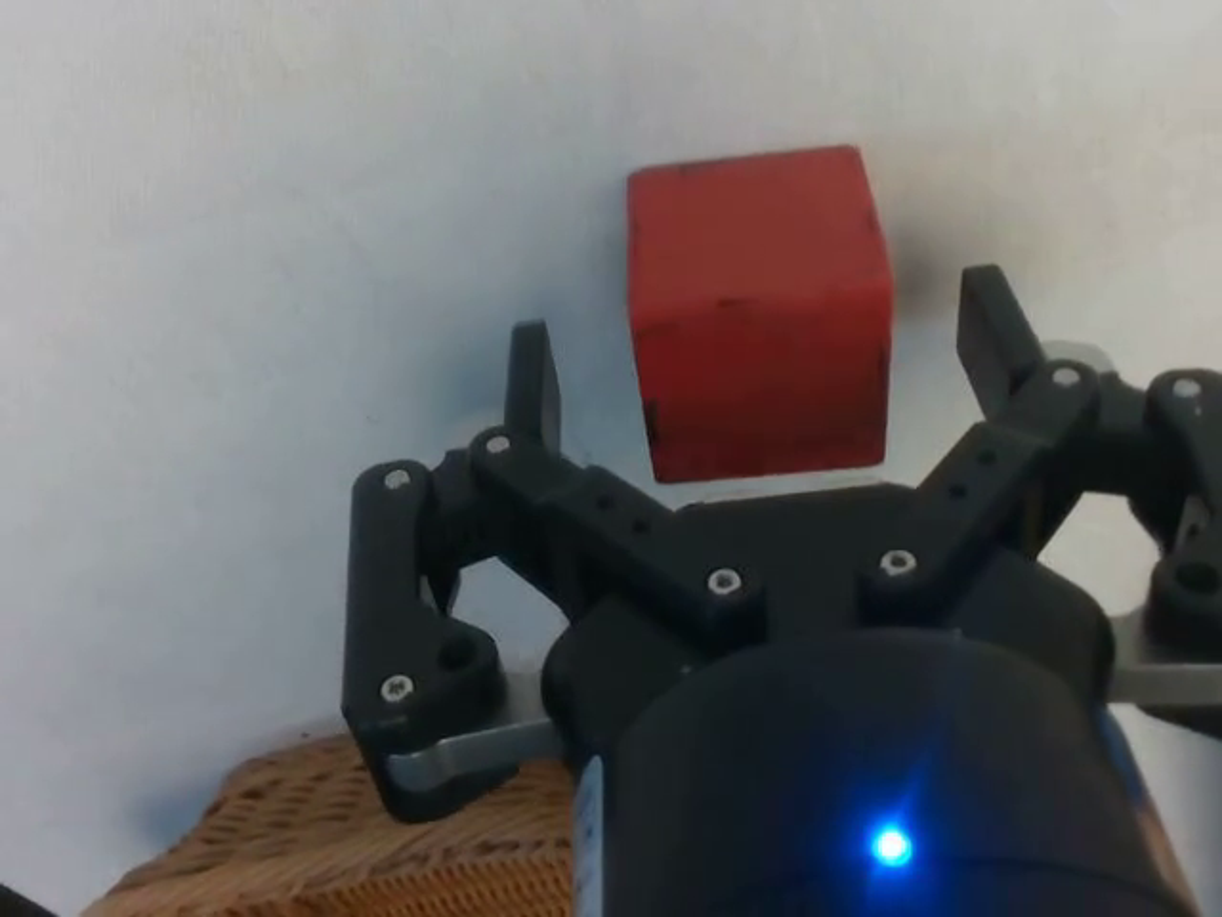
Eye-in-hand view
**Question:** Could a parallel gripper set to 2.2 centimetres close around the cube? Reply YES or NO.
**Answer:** NO

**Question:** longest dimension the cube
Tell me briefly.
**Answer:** The maximum extent of the cube is roughly 6.7 centimetres.

